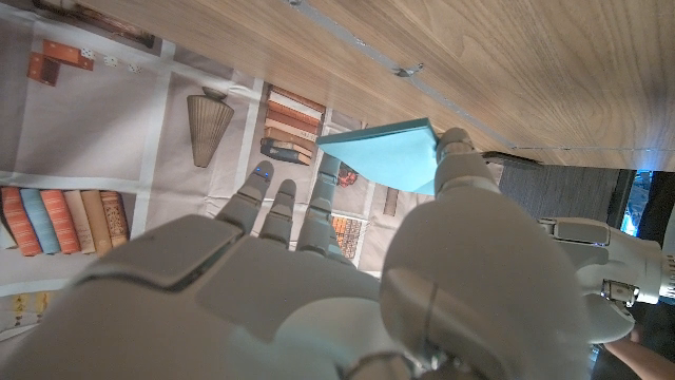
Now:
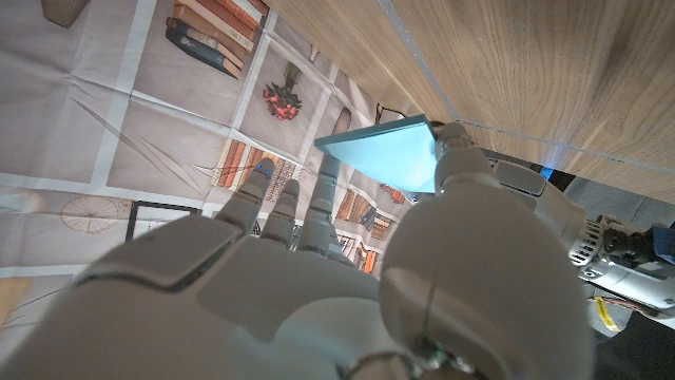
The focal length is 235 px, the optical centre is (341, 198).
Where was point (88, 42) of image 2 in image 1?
[216, 172]
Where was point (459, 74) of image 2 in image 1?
[505, 116]
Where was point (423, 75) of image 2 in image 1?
[468, 122]
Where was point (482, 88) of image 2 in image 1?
[533, 121]
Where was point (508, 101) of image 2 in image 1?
[566, 126]
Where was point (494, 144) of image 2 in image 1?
[562, 159]
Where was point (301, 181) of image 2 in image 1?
[368, 234]
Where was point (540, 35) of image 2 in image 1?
[580, 80]
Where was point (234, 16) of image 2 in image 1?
[302, 121]
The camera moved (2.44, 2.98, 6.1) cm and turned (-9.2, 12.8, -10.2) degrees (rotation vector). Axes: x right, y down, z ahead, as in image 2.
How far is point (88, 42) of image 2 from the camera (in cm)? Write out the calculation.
In image 1: (216, 172)
Lens distortion: small, but non-square pixels can throw off triangulation
Depth by eye ≈ 32.1 cm
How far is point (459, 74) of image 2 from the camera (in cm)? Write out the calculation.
In image 1: (505, 116)
Lens distortion: small, but non-square pixels can throw off triangulation
Depth by eye ≈ 37.7 cm
